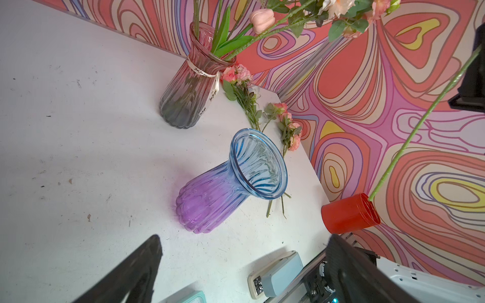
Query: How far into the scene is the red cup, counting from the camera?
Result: 57.8 centimeters
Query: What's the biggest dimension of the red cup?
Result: 18.3 centimeters
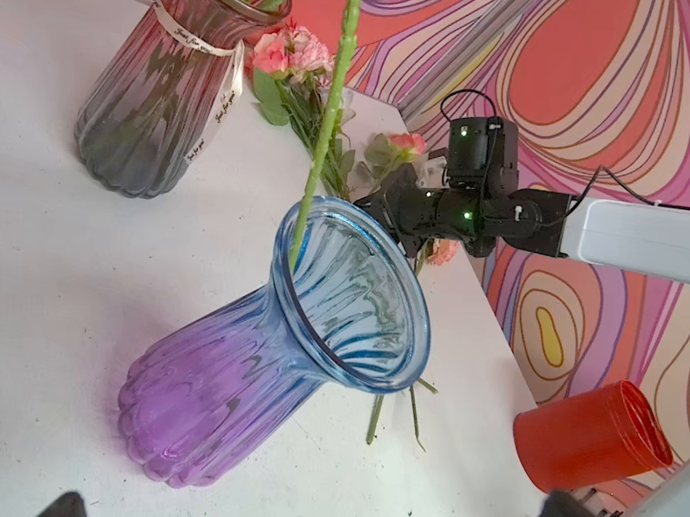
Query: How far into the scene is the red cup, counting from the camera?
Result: 57.9 centimeters
